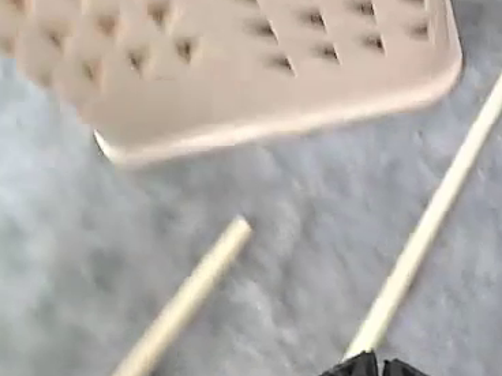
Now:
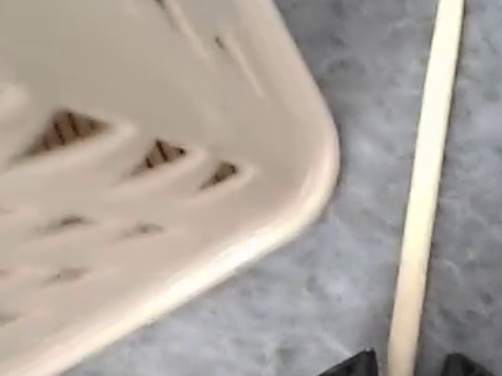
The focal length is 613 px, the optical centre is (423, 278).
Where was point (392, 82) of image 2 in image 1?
[498, 49]
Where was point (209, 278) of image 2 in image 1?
[363, 115]
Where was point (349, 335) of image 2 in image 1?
[433, 164]
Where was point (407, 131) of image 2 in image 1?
[499, 72]
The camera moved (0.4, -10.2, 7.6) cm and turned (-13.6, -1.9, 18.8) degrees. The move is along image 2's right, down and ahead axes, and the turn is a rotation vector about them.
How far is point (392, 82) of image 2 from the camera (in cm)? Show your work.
In image 1: (498, 49)
Lens distortion: small
With the camera's turn undone = (498, 49) rotated by (13.6, 1.9, -18.8) degrees = (415, -153)
Shift in y = -153 − 82 = -235 px
Pixels from centre = -153 − 278 = -431 px
Depth = (focal length × move down − pixels from centre × move ahead) ÷ shift = (613 × (-10.2) − (-431) × 7.6) ÷ (-235) = (-6252.6 − (-3275.6)) ÷ (-235) = -2977 ÷ (-235) = 12.7 cm
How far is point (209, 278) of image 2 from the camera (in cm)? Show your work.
In image 1: (363, 115)
Lens distortion: small
With the camera's turn undone = (363, 115) rotated by (13.6, 1.9, -18.8) degrees = (300, -22)
Shift in y = -22 − 278 = -300 px
Pixels from centre = -22 − 278 = -300 px
Depth = (focal length × move down − pixels from centre × move ahead) ÷ shift = (613 × (-10.2) − (-300) × 7.6) ÷ (-300) = (-6252.6 − (-2280)) ÷ (-300) = -3972.6 ÷ (-300) = 13.2 cm
